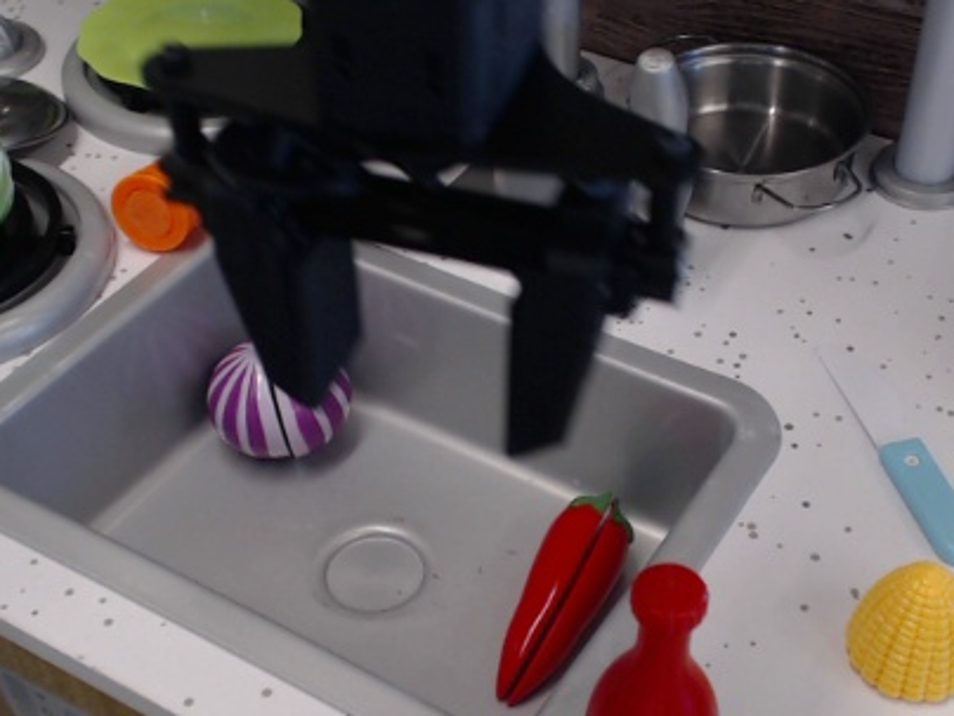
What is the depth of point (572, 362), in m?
0.263
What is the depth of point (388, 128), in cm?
24.3
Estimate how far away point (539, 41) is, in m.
0.271
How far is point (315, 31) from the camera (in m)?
0.234
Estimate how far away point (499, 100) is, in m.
0.253
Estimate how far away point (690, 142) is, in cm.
24.6
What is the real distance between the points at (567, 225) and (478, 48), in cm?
3.5
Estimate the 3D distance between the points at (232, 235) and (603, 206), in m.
0.069
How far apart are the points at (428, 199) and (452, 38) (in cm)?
4.1
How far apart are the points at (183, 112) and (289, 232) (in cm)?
2.9
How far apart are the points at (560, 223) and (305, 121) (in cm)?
4.7
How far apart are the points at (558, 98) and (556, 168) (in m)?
0.021
